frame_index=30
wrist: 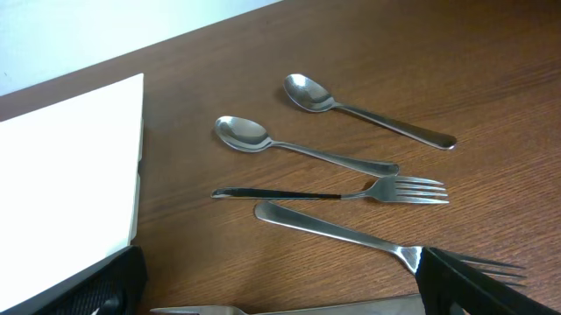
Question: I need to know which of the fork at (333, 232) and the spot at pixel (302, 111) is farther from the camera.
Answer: spot at pixel (302, 111)

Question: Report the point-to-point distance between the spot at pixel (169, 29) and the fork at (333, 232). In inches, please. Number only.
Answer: 19.8

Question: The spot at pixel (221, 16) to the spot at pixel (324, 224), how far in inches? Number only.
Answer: 18.9

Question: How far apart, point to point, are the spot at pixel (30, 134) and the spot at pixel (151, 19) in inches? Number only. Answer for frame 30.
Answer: 11.7

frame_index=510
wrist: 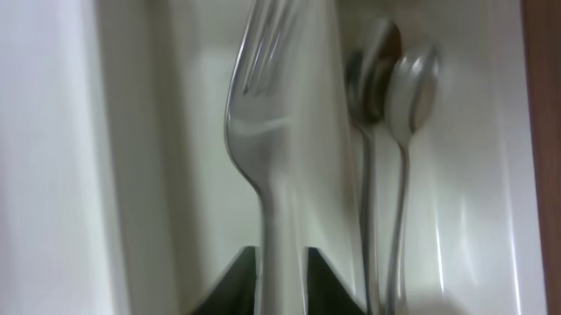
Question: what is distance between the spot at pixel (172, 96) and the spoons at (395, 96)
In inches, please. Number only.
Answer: 5.3

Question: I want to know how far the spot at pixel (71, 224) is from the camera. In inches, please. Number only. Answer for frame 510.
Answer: 5.8

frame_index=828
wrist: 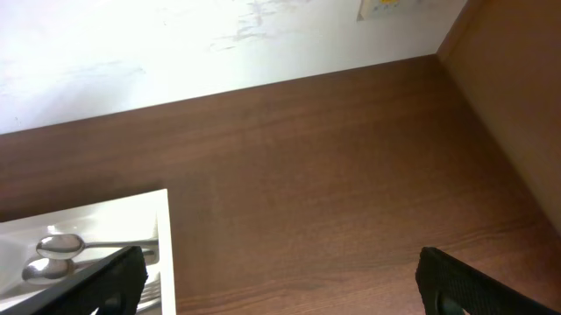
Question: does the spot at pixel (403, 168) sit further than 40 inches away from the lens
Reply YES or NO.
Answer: NO

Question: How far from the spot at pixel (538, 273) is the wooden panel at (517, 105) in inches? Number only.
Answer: 11.2

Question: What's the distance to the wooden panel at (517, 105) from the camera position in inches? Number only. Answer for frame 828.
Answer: 19.9

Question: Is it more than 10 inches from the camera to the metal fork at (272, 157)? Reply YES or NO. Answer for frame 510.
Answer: NO

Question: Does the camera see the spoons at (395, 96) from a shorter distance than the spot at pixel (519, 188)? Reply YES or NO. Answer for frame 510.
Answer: YES

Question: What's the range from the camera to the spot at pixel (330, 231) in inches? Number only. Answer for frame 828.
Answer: 18.8

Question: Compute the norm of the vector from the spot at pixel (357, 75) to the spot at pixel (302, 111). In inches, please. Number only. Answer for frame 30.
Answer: 3.5

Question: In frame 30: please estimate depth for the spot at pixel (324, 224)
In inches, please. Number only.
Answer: 9.2

